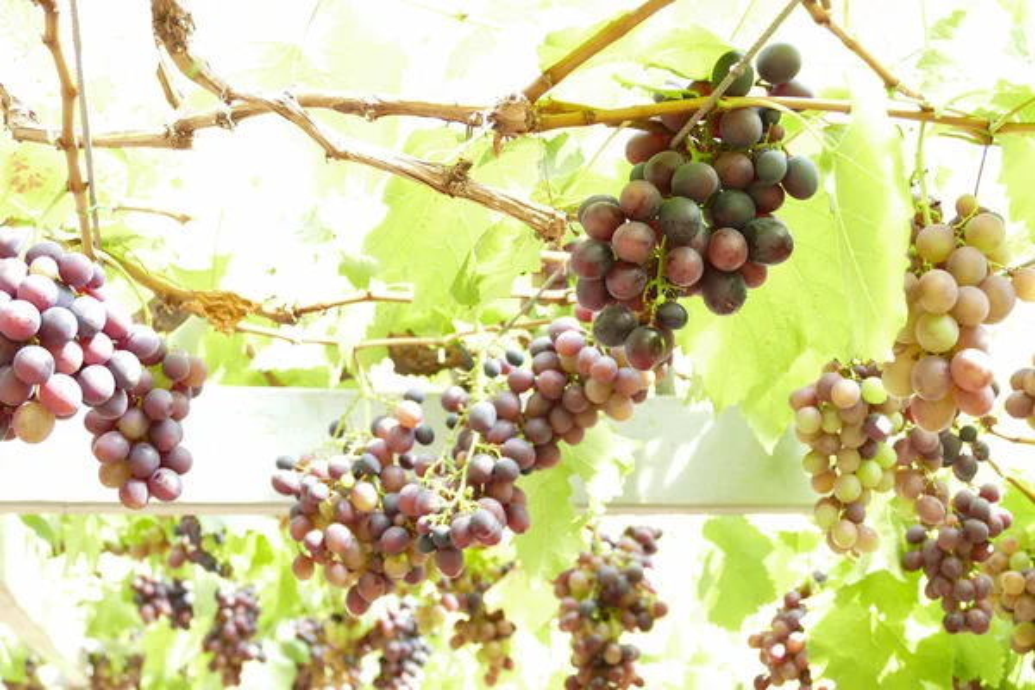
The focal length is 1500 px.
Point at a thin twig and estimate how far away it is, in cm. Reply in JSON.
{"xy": [152, 213], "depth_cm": 111.6}
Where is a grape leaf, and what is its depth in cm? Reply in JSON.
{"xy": [818, 282], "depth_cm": 82.6}
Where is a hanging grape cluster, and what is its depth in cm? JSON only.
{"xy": [463, 483], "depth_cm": 97.3}
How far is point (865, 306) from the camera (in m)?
0.70
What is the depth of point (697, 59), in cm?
74.9
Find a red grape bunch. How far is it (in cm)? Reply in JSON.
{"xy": [694, 209], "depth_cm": 70.4}
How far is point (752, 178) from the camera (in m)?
0.73
